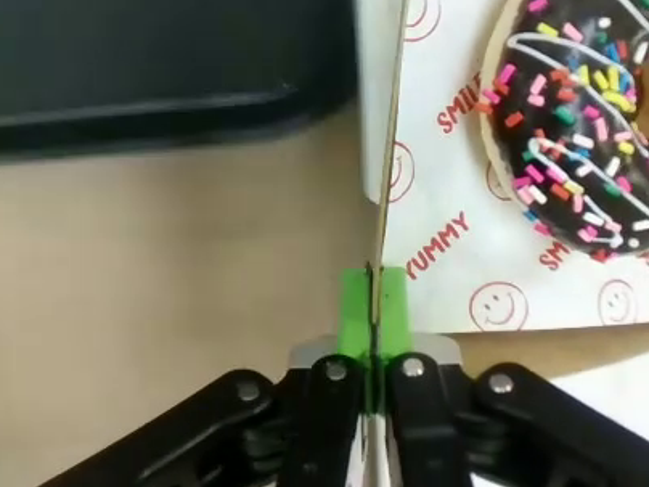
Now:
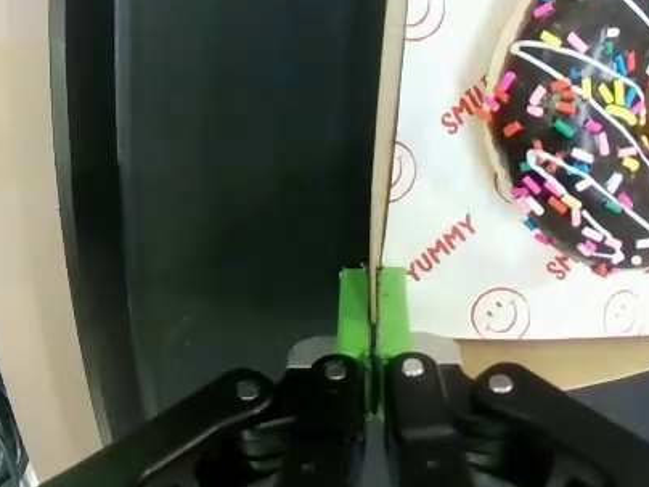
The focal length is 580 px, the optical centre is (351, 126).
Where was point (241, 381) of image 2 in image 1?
on the gripper
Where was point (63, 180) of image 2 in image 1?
out of view
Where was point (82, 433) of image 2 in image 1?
out of view
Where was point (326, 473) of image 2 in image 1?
on the gripper
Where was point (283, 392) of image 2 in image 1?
on the gripper
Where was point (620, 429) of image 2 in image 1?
on the gripper
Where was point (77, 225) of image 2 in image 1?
out of view
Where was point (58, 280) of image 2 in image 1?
out of view
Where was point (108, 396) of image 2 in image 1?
out of view
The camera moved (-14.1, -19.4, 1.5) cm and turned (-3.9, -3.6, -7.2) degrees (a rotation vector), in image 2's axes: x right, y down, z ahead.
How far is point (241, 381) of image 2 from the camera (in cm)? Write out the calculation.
In image 1: it moves with the camera, so can't triangulate
Depth ≈ 9.2 cm
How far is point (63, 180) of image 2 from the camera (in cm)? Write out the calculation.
In image 1: out of view, so can't triangulate
Depth ≈ 15.0 cm
